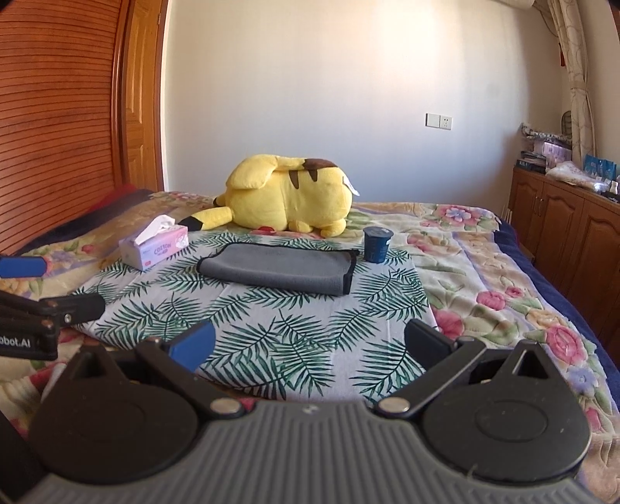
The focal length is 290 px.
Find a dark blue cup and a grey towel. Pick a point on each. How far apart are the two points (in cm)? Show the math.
Dark blue cup: pixel (378, 237), depth ≈ 59.4 cm
Grey towel: pixel (317, 271), depth ≈ 54.8 cm
Gap in the image plane ≈ 14.6 cm
Depth gap = 59.4 - 54.8 = 4.6 cm
Total distance = √(gap in the image plane² + depth gap²) = √(14.6² + 4.6²) = 15.3 cm
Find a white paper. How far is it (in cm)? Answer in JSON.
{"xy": [162, 223], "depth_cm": 59.5}
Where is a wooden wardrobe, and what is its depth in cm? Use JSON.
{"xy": [91, 119], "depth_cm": 71.7}
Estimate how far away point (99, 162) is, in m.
0.81
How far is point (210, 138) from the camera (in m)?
1.79
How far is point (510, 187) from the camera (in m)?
1.56
